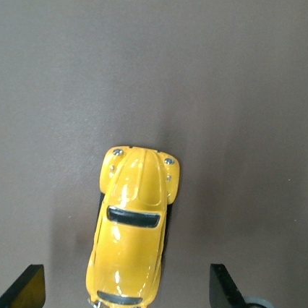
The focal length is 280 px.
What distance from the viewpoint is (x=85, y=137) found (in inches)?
7.02

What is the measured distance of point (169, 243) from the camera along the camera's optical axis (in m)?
0.18

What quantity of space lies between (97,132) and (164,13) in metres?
0.09

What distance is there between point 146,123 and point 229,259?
4.13 inches

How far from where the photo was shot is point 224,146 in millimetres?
181

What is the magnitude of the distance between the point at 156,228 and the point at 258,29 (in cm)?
13.6

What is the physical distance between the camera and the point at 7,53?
0.17 metres

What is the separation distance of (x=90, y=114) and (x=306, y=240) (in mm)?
163

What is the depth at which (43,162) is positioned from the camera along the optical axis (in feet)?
0.58

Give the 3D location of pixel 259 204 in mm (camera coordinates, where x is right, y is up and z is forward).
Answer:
(69, -33, 183)

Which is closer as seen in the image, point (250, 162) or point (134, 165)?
point (134, 165)

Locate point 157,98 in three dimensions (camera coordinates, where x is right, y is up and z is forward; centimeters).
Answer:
(0.2, 3.5, 17.8)

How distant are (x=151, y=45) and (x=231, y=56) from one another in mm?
50

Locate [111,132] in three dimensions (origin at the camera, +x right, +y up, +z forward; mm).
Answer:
(-28, 13, 179)

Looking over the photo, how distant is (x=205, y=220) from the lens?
0.18m

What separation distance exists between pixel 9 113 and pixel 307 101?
18.9 cm

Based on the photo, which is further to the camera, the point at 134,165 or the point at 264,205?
the point at 264,205

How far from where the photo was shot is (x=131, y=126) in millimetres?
179

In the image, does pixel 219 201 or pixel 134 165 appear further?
pixel 219 201

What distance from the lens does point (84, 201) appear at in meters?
0.18

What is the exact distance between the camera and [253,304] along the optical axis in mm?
107
